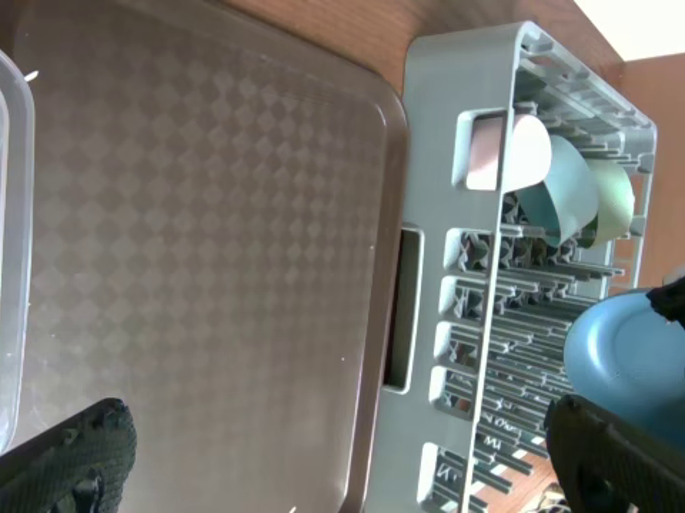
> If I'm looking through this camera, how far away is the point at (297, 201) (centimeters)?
34.4 cm
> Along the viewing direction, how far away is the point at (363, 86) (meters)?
0.371 m
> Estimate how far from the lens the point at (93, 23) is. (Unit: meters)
0.234 m
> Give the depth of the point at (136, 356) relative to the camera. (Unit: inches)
10.7 in
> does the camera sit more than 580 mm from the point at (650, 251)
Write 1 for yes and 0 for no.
1
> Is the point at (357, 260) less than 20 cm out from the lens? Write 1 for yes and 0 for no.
0
